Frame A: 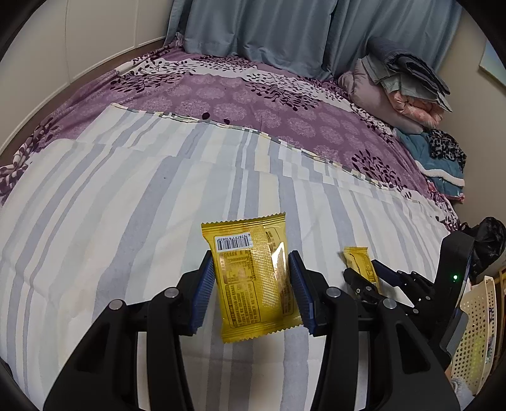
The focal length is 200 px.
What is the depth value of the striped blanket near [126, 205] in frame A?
0.213 m

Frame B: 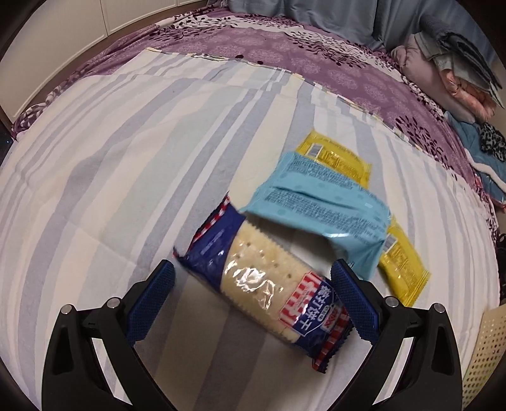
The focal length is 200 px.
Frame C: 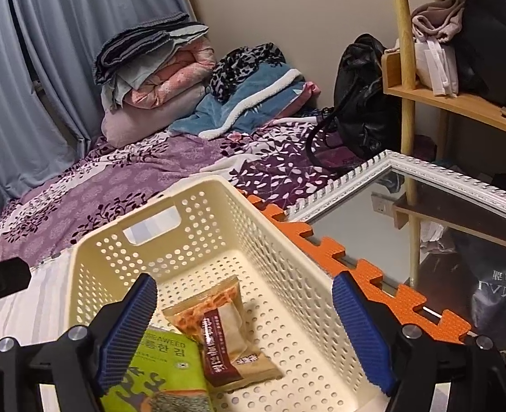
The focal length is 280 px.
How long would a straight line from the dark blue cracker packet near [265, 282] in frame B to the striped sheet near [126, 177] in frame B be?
0.142 m

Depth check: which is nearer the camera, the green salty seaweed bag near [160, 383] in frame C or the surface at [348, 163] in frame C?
the green salty seaweed bag near [160, 383] in frame C

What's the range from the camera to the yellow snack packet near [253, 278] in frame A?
0.108 m

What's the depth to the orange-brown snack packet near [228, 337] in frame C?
0.214 m

